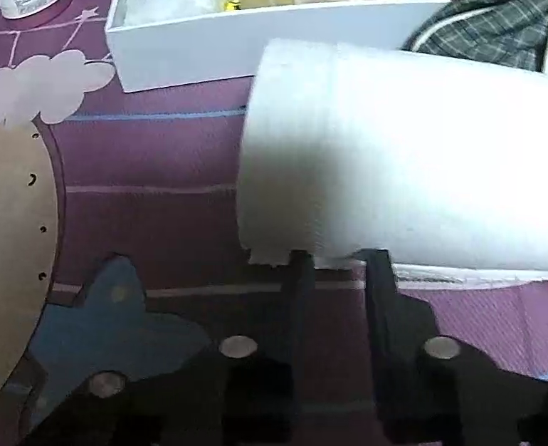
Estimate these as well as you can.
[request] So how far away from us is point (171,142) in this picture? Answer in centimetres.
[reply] The depth is 19.1 centimetres.
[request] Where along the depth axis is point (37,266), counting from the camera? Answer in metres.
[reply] 0.161 metres.
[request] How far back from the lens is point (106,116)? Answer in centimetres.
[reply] Its depth is about 20.1 centimetres.
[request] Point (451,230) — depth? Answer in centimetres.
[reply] I'd estimate 12.2 centimetres.
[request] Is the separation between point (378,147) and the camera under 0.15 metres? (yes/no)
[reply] Yes.
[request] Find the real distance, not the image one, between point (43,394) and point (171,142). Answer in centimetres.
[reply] Just about 12.1 centimetres.
